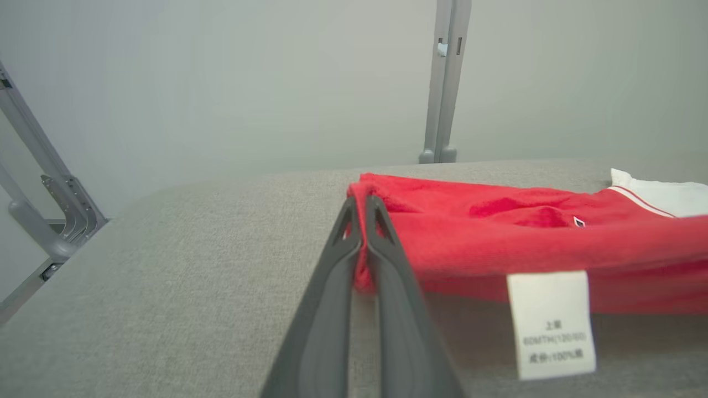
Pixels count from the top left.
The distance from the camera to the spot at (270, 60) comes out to 22.7 inches.
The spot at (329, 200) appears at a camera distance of 12.8 inches.
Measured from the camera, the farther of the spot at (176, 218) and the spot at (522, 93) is the spot at (522, 93).
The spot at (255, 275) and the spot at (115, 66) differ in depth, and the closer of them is the spot at (255, 275).
